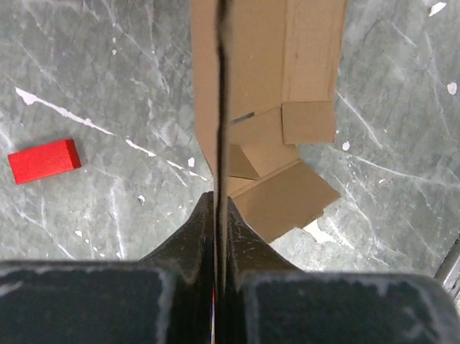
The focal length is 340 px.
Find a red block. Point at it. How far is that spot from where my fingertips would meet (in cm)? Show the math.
Where the fingertips would meet: at (224, 201), depth ~ 14.9 cm
Red block: at (48, 160), depth ~ 30.2 cm
Ahead = object depth - fingertip depth = 30.2 - 14.9 = 15.3 cm
Right of the fingertips ~ -15.7 cm
Down from the fingertips ~ -1.7 cm
Straight-line distance = sqrt(ahead**2 + right**2 + down**2) = sqrt(15.3**2 + (-15.7)**2 + (-1.7)**2) = 22.0 cm
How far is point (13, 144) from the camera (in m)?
0.315
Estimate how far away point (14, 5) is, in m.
0.302
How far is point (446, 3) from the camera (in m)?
0.292
